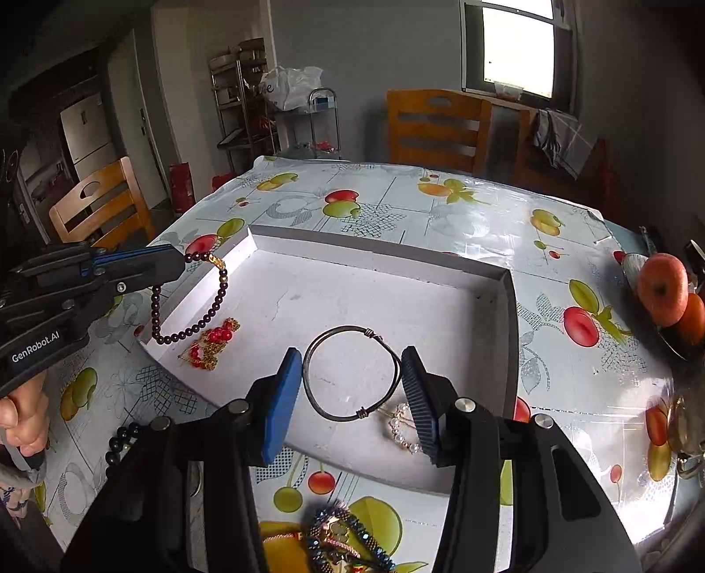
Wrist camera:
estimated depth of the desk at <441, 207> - 15.0 inches.
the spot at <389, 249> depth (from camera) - 10.2 inches.
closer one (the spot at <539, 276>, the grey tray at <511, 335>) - The grey tray at <511, 335>.
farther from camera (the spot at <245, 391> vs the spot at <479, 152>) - The spot at <479, 152>.
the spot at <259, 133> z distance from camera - 84.3 inches.
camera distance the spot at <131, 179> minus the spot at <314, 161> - 8.7 inches.
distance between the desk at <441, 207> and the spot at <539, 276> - 7.1 inches.
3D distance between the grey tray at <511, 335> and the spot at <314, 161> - 20.8 inches.
